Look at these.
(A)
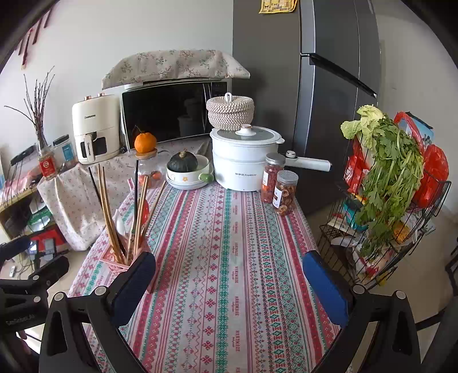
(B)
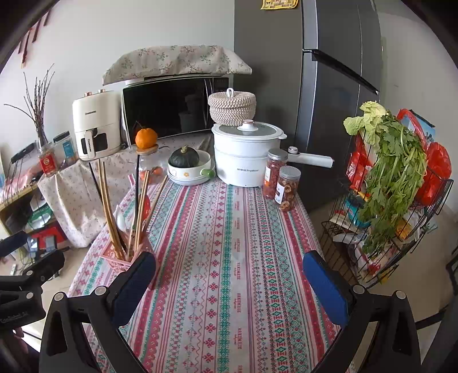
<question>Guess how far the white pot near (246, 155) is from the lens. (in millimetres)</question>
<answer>491 mm</answer>
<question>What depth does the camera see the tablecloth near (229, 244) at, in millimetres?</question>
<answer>398 mm</answer>
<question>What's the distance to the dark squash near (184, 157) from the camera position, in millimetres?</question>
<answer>546 mm</answer>
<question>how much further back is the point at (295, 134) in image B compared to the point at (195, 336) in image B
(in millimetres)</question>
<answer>426 mm</answer>
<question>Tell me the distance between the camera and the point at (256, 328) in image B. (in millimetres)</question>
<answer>239 mm</answer>
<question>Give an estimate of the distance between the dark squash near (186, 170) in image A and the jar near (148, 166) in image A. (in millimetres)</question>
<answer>147 mm</answer>
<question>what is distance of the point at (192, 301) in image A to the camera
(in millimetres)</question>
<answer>288 mm</answer>
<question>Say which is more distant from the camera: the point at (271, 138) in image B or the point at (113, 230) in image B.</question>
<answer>the point at (271, 138) in image B</answer>
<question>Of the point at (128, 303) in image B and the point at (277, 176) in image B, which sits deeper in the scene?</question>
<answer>the point at (277, 176) in image B</answer>
